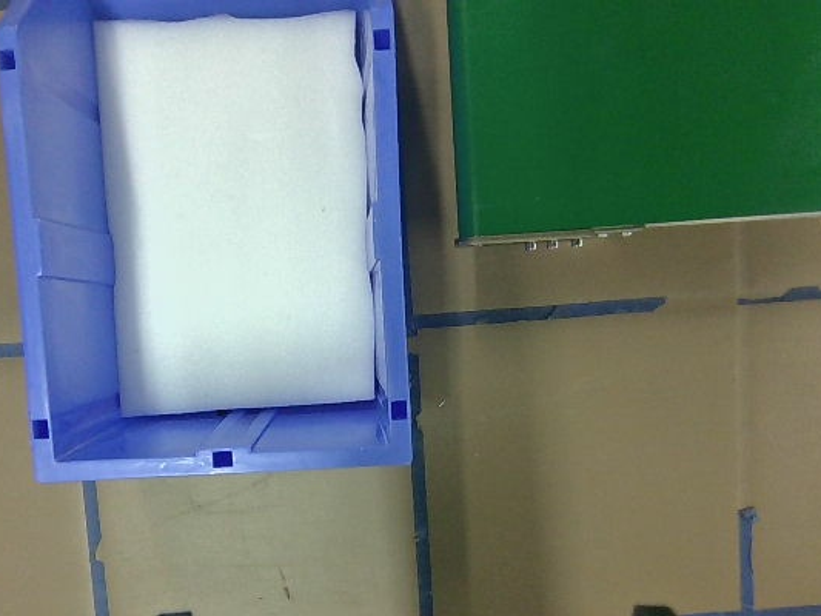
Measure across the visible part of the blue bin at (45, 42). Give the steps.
Physical size ≈ 20.1 cm
Edges: (16, 241), (400, 226)
Size in pixels = √((400 − 16)² + (241 − 226)²) = 384 px
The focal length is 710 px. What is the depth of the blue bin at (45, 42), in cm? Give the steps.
Distance from the camera = focal length × physical size / size in pixels = 710 × 20.1 / 384 = 37.2 cm
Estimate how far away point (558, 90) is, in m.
0.428
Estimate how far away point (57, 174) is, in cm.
40.7
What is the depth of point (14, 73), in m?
0.364
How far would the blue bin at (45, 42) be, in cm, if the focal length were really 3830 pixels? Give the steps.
Distance from the camera = focal length × physical size / size in pixels = 3830 × 20.1 / 384 = 200.5 cm
